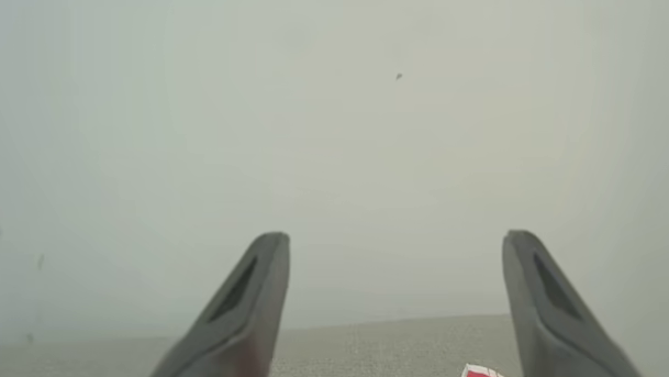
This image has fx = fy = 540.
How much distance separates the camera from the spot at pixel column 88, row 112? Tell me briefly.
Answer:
Roughly 0.54 m.
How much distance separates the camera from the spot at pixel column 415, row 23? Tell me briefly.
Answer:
Roughly 0.53 m.
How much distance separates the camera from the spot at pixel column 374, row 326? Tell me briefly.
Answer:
Roughly 0.46 m.
